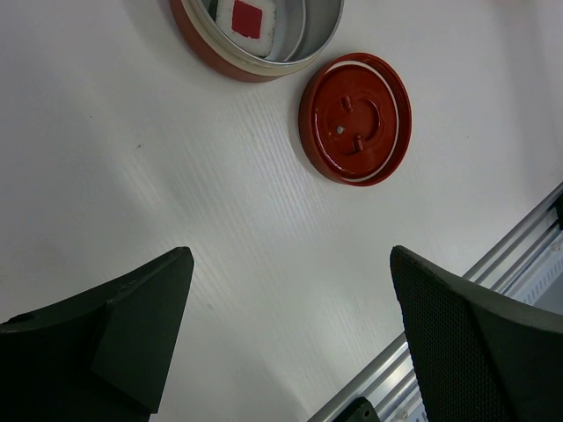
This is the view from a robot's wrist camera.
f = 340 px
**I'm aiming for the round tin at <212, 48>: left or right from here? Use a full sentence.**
Aligning the TCP with the round tin at <212, 48> requires a shift to the left.

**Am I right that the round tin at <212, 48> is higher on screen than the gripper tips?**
Yep.

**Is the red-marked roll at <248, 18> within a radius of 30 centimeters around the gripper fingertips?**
Yep

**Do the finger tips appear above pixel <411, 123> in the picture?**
Nope.

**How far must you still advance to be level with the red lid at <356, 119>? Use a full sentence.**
The approach-axis offset between the TCP and the red lid at <356, 119> is 18.9 centimeters.

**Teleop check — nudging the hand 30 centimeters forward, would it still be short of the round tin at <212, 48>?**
Nope

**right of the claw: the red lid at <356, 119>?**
Yep

